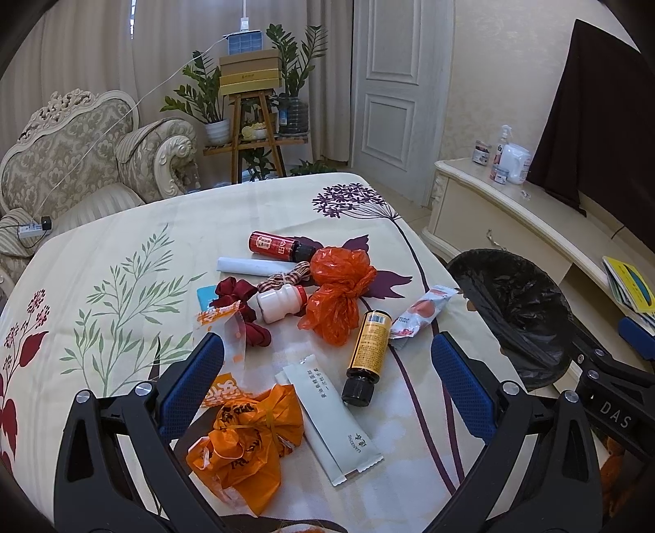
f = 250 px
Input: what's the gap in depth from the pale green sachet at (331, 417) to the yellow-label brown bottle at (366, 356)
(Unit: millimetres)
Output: 22
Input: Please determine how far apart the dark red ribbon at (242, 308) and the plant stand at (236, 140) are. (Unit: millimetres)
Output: 1244
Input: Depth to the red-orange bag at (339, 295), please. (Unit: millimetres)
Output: 192
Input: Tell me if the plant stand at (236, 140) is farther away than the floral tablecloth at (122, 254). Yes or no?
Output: Yes.
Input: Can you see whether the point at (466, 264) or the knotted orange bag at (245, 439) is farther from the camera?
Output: point at (466, 264)
